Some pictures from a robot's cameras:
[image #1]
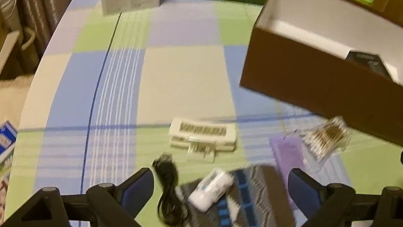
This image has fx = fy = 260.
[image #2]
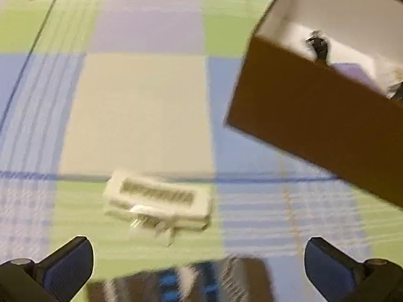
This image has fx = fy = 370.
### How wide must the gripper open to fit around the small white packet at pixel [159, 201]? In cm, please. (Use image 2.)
4.2

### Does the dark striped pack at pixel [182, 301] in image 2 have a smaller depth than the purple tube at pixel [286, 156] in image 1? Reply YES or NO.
YES

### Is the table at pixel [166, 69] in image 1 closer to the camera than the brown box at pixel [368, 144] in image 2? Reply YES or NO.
NO

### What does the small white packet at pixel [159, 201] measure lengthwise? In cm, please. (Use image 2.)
8.9

